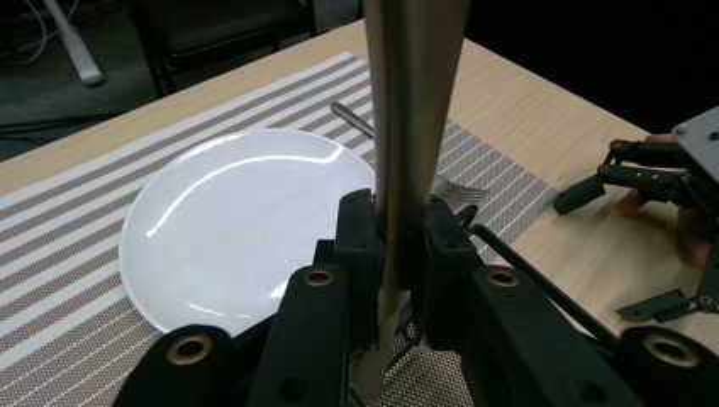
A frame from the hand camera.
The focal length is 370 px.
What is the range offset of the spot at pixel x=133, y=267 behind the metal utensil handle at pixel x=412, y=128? About 18.8 cm further away.
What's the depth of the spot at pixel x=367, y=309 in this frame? Maybe 7.9 cm.
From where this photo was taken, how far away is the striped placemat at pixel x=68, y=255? Close to 27.1 cm.
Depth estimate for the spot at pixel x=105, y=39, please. Depth: 160.4 cm.
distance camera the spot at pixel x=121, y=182 About 31.6 cm from the camera.
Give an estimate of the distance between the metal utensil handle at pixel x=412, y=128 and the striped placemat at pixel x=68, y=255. Looks like 31.1 cm.
